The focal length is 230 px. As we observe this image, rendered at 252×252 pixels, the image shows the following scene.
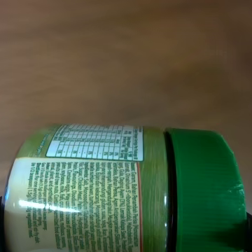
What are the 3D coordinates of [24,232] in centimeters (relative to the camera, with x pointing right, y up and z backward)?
(-3.2, -3.4, -7.0)

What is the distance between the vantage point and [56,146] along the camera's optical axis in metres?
0.080

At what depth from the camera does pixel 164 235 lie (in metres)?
0.071

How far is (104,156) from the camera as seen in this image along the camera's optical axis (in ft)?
0.253

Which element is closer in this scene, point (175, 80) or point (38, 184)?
point (38, 184)

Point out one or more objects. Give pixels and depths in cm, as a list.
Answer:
- jar [115, 189]: 7.2 cm

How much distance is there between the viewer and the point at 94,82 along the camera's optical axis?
22.0cm

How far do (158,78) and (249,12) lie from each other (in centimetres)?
16.6

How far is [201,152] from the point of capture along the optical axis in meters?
0.083

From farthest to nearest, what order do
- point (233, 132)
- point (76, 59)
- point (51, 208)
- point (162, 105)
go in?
point (233, 132) > point (162, 105) > point (76, 59) > point (51, 208)

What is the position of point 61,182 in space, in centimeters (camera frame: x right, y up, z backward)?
(-2.1, -1.8, -7.2)

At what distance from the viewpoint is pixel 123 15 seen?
0.241 meters

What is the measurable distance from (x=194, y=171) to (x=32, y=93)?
169 millimetres

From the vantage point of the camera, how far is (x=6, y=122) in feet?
0.624

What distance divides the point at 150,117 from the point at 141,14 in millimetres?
114

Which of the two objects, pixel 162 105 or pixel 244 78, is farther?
pixel 244 78

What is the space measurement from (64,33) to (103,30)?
0.132ft

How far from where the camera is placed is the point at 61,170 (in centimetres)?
7.4
